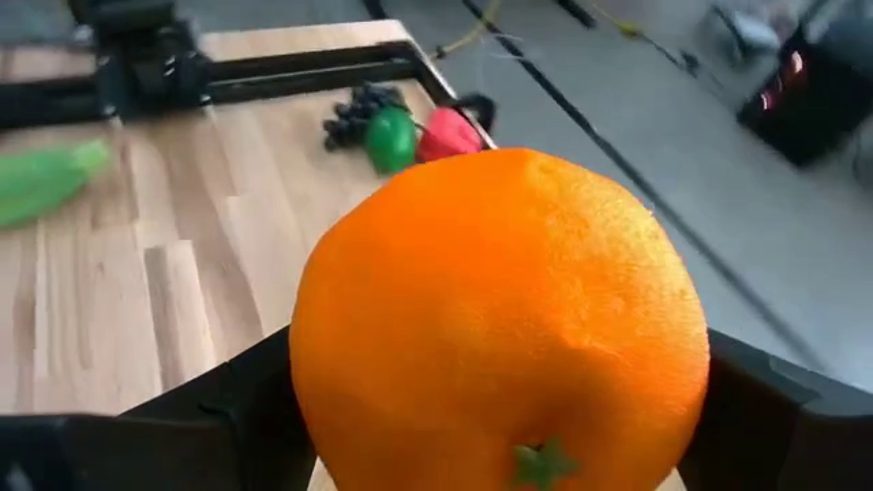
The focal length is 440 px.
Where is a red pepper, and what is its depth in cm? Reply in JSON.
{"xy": [450, 132], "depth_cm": 57.1}
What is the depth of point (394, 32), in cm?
79.4
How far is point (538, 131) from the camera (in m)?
2.188
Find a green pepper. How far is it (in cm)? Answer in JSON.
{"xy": [392, 137], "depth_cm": 55.0}
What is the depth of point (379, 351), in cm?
6.5
